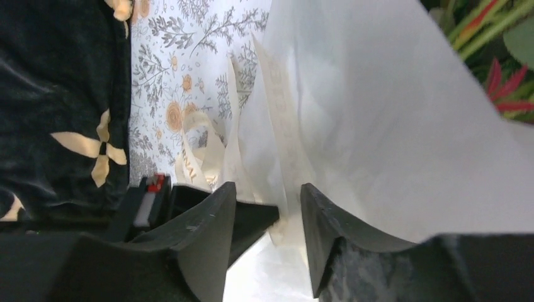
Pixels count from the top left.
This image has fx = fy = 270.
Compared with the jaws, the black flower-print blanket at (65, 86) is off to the left.
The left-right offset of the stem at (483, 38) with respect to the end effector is 111 millimeters to the right.
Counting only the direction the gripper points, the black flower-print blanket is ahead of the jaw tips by 246 millimeters.
